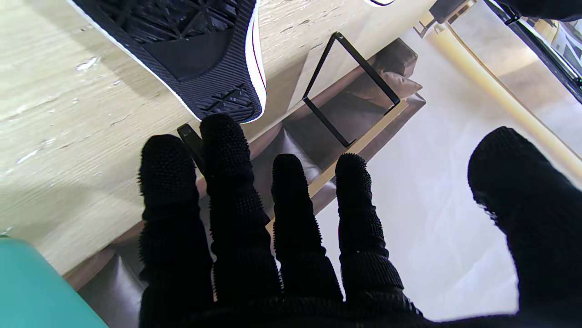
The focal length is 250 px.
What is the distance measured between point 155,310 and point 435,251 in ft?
1.959

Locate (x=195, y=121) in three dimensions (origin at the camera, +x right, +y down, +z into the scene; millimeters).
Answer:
(-126, -50, 309)

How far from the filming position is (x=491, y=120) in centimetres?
76.0

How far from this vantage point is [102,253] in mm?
408

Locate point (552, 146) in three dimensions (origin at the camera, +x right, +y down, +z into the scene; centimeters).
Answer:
(81.7, -5.0, 78.1)

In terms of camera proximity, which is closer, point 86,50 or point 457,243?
point 86,50

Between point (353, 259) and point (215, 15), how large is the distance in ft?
0.422

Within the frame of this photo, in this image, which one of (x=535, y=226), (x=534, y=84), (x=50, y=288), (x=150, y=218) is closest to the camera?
(x=535, y=226)

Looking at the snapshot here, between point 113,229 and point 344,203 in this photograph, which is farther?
point 113,229

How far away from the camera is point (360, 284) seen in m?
0.101

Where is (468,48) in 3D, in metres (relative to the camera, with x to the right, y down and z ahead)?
(0.583, -0.383, 0.838)

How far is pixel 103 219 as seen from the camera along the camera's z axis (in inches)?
13.24

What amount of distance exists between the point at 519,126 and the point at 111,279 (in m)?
1.119

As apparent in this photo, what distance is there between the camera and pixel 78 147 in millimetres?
203

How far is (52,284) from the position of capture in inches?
8.40

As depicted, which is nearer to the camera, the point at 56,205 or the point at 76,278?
the point at 56,205

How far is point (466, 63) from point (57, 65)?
1044 mm

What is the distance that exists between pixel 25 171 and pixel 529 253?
28.9 cm

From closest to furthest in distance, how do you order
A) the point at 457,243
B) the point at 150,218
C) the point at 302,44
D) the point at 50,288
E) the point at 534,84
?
the point at 150,218 < the point at 50,288 < the point at 302,44 < the point at 457,243 < the point at 534,84

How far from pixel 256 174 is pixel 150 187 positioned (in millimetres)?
452

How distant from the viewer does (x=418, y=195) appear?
59.0 cm

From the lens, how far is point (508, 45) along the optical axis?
80.1 cm

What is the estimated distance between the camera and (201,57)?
0.140 m
